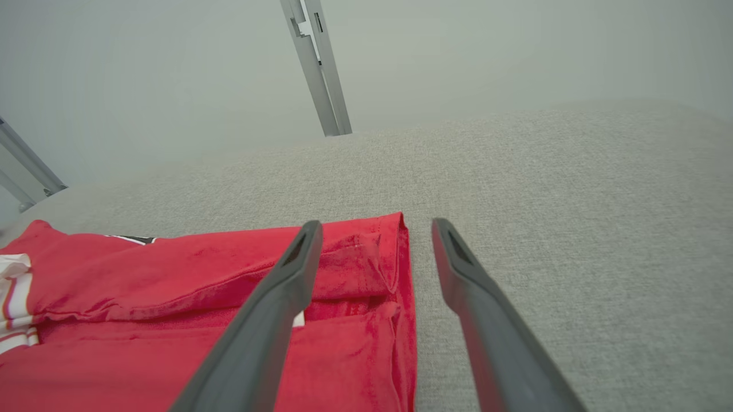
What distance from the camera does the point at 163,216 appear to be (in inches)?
12.04

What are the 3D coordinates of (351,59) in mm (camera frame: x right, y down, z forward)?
(-33, -314, 604)

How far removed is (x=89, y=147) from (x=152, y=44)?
0.454 metres

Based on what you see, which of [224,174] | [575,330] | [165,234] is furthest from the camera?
[224,174]

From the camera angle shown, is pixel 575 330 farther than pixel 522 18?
No

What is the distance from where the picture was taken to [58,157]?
34.36 inches

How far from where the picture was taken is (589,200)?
20.5 cm

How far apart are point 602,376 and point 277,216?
244 millimetres

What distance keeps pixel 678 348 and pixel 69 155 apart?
1.344 meters

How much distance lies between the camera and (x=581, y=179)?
225mm

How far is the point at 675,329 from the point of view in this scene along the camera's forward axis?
5.17 inches

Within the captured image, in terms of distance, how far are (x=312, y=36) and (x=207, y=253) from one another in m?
0.543

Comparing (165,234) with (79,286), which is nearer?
(79,286)

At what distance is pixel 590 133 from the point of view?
0.917 ft

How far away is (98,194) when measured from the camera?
41.2 cm

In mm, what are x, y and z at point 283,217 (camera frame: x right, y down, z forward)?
(-75, 11, 257)

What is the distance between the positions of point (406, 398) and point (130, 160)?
1063mm

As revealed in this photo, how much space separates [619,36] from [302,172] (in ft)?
2.150

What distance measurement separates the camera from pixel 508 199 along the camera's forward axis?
0.222 metres

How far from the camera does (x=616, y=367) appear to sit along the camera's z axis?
126 millimetres

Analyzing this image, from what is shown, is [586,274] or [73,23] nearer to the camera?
[586,274]

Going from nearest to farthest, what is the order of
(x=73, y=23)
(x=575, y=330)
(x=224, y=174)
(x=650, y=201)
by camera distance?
1. (x=575, y=330)
2. (x=650, y=201)
3. (x=224, y=174)
4. (x=73, y=23)

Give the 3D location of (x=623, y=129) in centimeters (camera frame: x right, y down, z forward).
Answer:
(25.8, -7.7, 27.6)
